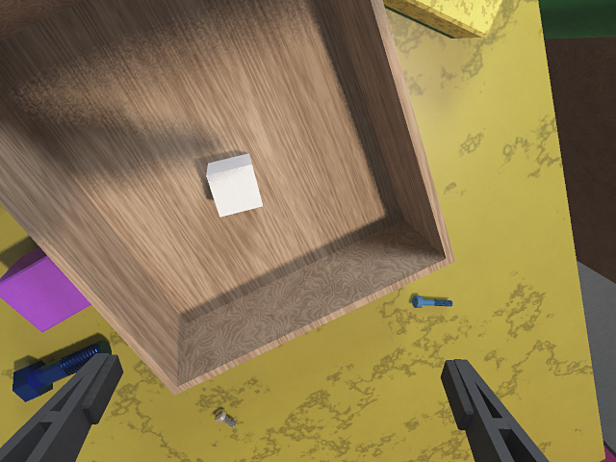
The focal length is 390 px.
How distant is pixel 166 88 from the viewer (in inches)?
9.69

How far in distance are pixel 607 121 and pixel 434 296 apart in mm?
489

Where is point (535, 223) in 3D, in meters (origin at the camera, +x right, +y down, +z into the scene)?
(0.207, -0.007, 0.353)

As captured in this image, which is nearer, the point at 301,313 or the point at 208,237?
the point at 301,313

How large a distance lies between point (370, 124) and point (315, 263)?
11.7cm

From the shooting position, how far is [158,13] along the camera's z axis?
0.23 meters

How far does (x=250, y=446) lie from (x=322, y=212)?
0.27m

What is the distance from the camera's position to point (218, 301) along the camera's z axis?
320mm

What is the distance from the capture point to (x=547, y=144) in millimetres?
320

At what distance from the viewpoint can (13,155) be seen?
0.21 metres

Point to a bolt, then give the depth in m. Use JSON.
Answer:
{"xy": [45, 374], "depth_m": 0.299}

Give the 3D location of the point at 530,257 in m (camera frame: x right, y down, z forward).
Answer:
(0.212, 0.025, 0.369)

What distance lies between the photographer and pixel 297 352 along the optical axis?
1.192 ft

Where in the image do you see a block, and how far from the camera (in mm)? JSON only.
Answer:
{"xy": [234, 185], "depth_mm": 251}

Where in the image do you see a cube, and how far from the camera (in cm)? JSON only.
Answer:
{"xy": [40, 291], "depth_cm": 24.6}

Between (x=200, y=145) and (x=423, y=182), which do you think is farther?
(x=200, y=145)

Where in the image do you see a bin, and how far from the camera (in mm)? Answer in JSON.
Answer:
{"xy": [186, 104], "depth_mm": 252}

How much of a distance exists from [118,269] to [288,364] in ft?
0.60

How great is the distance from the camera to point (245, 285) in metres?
0.32

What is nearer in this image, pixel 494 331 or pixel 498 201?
pixel 498 201

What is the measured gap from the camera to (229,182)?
0.818 ft
